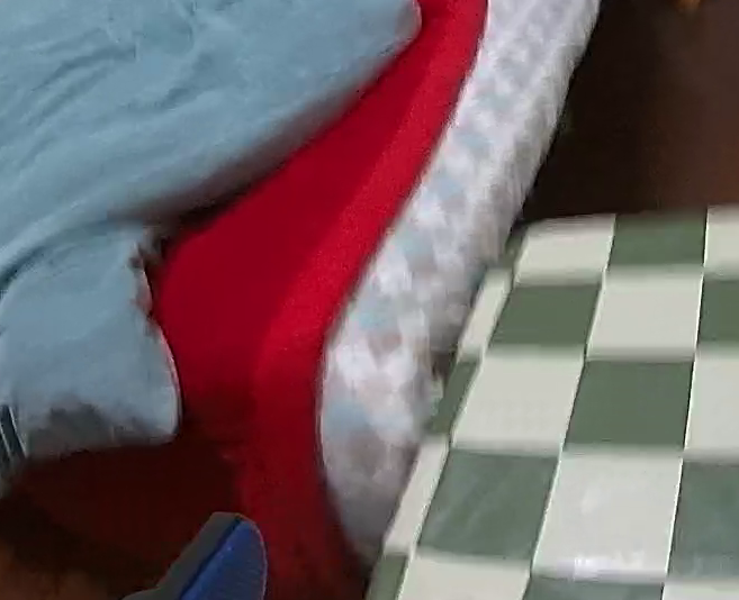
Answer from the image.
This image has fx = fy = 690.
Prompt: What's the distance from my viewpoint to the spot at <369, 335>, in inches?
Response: Around 20.8 in.

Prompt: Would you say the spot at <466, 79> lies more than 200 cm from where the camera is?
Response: No

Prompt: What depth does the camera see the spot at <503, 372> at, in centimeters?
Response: Roughly 46.5 cm from the viewpoint.

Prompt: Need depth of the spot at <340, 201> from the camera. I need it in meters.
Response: About 0.644 m.

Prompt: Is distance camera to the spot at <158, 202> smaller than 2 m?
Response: Yes

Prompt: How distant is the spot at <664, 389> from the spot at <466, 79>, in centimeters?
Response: roughly 52.6 cm

